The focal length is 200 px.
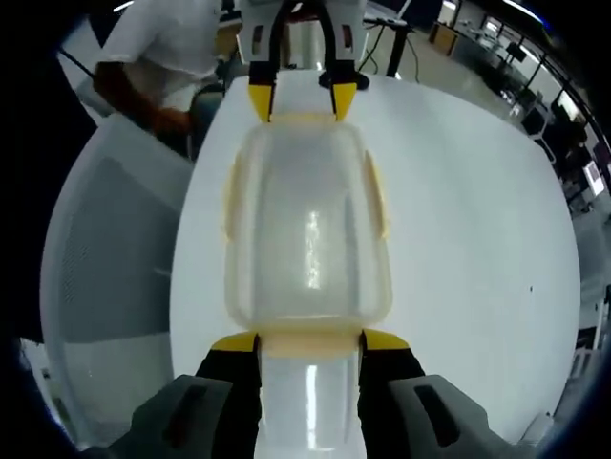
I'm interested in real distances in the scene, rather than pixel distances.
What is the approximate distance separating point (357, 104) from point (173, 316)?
431 millimetres

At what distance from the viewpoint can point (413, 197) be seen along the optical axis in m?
0.238

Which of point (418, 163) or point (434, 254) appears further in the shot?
point (418, 163)

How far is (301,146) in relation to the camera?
18.9 centimetres

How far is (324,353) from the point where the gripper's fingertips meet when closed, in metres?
0.026

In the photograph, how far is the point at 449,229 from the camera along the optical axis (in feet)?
0.733

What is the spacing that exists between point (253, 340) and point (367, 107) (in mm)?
370

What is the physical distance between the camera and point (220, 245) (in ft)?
0.731

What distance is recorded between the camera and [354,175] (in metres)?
0.185

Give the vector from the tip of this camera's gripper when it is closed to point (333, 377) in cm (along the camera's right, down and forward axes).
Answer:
(1.5, 9.5, 4.8)

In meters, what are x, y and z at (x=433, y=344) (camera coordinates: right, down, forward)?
(0.148, 0.130, 0.180)

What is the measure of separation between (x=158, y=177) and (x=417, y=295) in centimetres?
36.9

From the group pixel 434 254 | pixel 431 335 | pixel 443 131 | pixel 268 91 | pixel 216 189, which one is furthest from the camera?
pixel 443 131

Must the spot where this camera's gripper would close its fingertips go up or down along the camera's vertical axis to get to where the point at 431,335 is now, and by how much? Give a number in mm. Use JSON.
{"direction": "down", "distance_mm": 62}

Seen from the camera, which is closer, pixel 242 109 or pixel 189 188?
pixel 189 188

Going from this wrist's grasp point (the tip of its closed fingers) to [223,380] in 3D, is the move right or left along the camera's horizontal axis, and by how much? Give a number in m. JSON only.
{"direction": "left", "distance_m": 0.045}

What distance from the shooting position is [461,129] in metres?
0.291

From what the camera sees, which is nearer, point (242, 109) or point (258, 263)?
point (258, 263)

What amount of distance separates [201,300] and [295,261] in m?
0.130

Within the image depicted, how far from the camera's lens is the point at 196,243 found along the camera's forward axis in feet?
0.735

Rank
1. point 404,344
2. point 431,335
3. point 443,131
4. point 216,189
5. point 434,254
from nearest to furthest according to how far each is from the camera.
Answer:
1. point 404,344
2. point 431,335
3. point 434,254
4. point 216,189
5. point 443,131

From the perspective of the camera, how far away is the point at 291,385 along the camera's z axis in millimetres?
174

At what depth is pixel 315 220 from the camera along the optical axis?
0.178 metres

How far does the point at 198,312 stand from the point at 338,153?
234 millimetres

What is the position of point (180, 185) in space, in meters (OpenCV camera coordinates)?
(-0.193, -0.075, 0.255)

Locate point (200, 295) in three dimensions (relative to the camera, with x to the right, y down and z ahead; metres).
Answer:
(-0.127, 0.071, 0.205)

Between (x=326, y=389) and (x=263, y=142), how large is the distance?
27.3cm
